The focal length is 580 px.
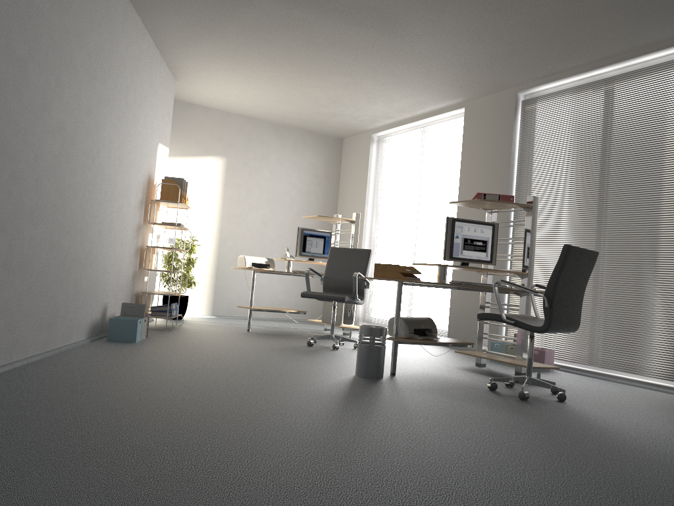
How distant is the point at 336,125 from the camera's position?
345 inches

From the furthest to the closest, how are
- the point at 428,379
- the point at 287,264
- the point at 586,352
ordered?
the point at 287,264 → the point at 586,352 → the point at 428,379

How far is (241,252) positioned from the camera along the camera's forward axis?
8627 mm

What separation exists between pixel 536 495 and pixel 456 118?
19.6 ft

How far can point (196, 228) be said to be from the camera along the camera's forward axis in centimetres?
827

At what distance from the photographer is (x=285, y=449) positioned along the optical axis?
232cm

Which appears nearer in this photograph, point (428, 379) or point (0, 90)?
point (0, 90)

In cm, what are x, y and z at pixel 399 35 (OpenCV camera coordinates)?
(58, -201, 542)

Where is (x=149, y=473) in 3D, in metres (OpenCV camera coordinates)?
(-0.62, 0.73, 1.93)

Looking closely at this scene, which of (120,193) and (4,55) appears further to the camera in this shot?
(120,193)

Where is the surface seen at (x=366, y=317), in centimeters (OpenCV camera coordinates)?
(43, 96, 863)

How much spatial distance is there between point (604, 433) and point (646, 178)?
2963 millimetres

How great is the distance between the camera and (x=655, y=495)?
215 cm

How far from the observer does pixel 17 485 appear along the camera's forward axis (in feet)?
5.69

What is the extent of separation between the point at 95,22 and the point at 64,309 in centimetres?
216

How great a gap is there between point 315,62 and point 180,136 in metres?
2.74

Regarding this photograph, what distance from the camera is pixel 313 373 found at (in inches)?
167

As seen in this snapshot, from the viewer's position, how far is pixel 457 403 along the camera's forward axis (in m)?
3.57

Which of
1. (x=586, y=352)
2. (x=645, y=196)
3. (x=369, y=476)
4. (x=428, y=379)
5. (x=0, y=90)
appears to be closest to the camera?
(x=369, y=476)

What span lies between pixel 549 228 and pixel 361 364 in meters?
2.87

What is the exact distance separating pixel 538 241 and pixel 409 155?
2623 mm

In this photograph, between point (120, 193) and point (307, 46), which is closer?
point (120, 193)

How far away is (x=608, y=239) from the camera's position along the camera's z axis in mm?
5432
